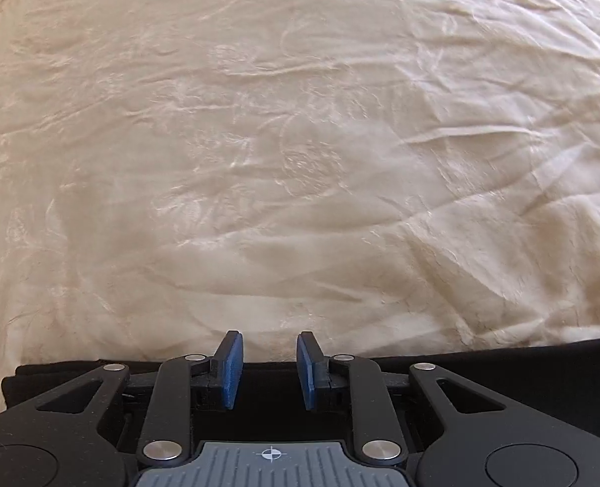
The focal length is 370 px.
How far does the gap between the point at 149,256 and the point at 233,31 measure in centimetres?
28.0

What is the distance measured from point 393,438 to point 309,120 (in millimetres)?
282

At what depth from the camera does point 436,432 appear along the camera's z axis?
6.9cm

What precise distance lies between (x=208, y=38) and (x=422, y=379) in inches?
16.77

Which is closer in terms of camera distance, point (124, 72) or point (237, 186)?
point (237, 186)

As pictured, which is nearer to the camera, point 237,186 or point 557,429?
point 557,429

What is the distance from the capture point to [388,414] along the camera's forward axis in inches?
2.93

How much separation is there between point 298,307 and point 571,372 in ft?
0.680

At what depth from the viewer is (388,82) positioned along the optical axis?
30.7 cm

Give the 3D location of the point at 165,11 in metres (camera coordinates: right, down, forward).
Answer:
(-0.183, -0.335, 0.429)

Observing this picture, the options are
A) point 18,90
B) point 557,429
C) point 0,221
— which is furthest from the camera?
point 18,90

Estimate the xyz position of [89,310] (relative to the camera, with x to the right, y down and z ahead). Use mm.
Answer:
(-178, 57, 277)

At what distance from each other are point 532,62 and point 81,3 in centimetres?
72.9

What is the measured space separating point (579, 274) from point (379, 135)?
19.6cm

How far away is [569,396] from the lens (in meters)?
0.193

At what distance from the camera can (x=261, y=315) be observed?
252mm

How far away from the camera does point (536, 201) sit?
247 mm

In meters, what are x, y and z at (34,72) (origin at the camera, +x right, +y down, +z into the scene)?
(-0.428, -0.289, 0.445)

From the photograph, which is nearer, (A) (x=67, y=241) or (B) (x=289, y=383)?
(B) (x=289, y=383)

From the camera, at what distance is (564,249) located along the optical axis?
9.14 inches

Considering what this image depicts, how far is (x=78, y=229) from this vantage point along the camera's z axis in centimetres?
30.9

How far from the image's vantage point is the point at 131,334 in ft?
0.864

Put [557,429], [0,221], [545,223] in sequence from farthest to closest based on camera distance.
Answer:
[0,221] > [545,223] > [557,429]
